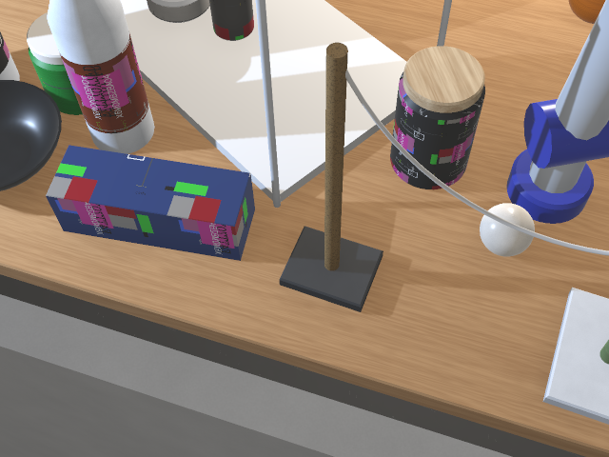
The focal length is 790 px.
Prompt: Work out how far pixel x=604, y=124 is from the jar at x=437, y=115.
1. 16 cm
2. 10 cm
Response: 1

Prompt: What's the range from the camera to pixel x=481, y=100?
1. 155 cm
2. 81 cm
3. 42 cm
4. 298 cm
Response: 2

Prompt: Let me check the distance from the ball at x=503, y=235 to the box at x=153, y=202.
1. 23 cm
2. 15 cm
3. 9 cm
4. 36 cm
Response: 4

Prompt: Give the depth of the jar at x=437, y=115 relative to the camera.
1. 80 cm
2. 54 cm
3. 24 cm
4. 36 cm
Response: 1

Prompt: distance pixel x=375, y=130 and pixel x=252, y=54
1. 11 cm
2. 19 cm
Response: 2

Prompt: Is pixel x=375, y=130 further away from the camera than the box at x=153, y=202?
1. No
2. Yes
Response: 2

Prompt: What is the depth separation between the ball at x=503, y=235 and pixel x=252, y=54, the farther of the two?
1. 19 cm
2. 34 cm
3. 11 cm
4. 59 cm
Response: 1

